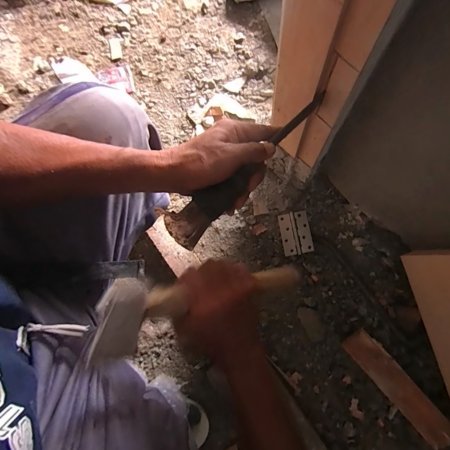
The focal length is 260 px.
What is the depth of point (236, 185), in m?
0.294
